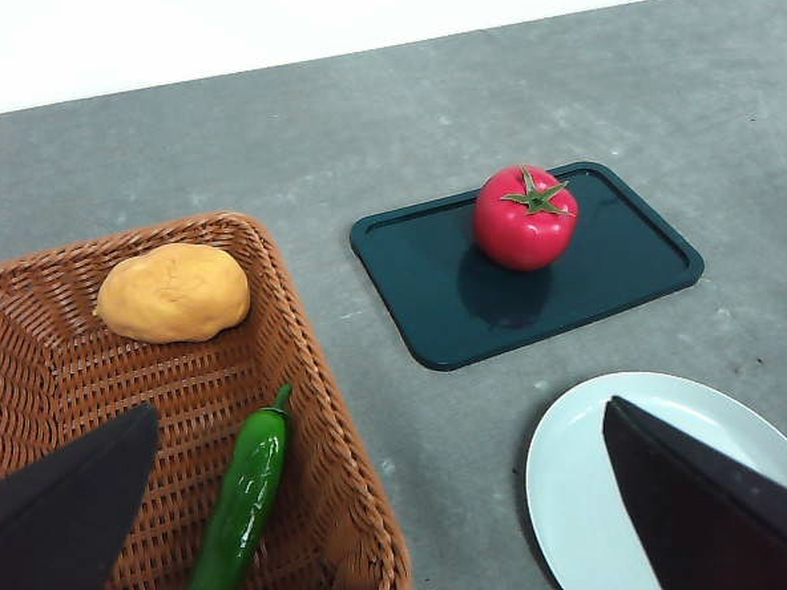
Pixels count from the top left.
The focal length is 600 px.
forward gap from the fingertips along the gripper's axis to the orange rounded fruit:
9.8 inches.
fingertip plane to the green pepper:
6.3 inches.
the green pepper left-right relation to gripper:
Left.
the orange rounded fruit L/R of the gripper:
Left.
